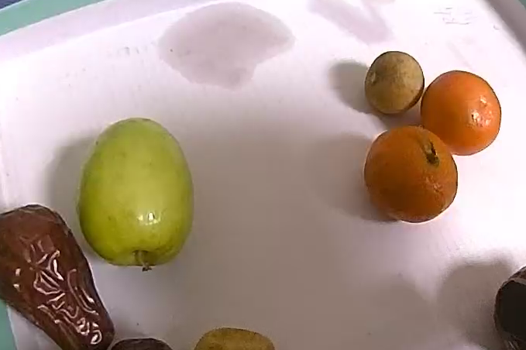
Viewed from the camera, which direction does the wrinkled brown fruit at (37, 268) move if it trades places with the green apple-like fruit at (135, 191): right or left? Right.
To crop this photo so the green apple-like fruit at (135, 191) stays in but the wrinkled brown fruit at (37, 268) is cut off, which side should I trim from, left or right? Left.
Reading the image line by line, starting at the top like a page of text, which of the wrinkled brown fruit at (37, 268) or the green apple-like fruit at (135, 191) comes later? The wrinkled brown fruit.
